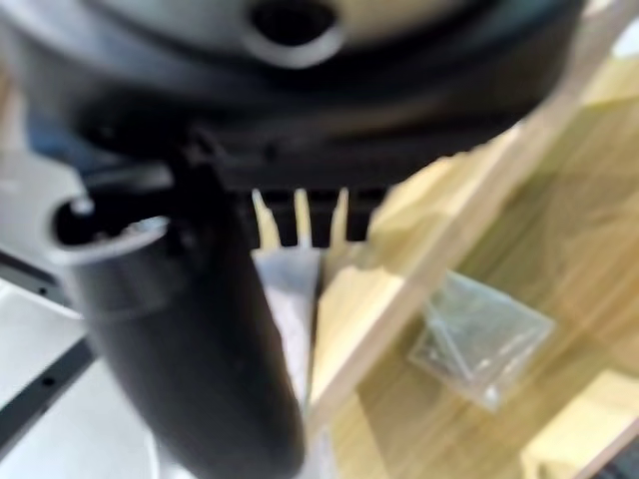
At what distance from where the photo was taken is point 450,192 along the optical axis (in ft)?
0.406

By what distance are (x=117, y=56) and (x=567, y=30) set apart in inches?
2.45

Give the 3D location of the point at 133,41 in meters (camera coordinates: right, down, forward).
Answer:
(-0.024, -0.027, 0.038)

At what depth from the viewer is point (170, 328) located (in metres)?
0.055

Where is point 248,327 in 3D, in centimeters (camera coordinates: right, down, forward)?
(-1.6, 1.7, 6.5)

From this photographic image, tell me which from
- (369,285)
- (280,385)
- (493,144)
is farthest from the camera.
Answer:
(369,285)

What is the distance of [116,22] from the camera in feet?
0.120

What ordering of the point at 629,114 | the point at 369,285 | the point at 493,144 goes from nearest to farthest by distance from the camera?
the point at 493,144 < the point at 369,285 < the point at 629,114

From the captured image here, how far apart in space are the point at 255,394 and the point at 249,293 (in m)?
0.024

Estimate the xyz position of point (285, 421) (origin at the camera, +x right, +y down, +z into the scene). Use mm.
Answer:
(-9, 46, 80)

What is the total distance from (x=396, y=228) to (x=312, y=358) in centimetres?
8.1

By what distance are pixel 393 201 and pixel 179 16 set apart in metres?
0.149

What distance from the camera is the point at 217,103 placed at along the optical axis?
0.043m

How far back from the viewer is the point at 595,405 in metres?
0.179

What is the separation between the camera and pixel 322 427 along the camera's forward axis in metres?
0.141

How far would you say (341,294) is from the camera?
0.564 feet

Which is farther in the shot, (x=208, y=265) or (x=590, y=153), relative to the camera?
(x=590, y=153)

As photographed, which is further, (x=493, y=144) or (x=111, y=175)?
(x=493, y=144)

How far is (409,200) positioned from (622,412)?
173 mm

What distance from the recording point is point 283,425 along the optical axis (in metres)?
0.079

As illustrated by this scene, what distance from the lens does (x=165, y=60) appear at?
39 millimetres

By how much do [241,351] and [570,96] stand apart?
0.434 feet

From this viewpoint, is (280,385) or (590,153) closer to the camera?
(280,385)
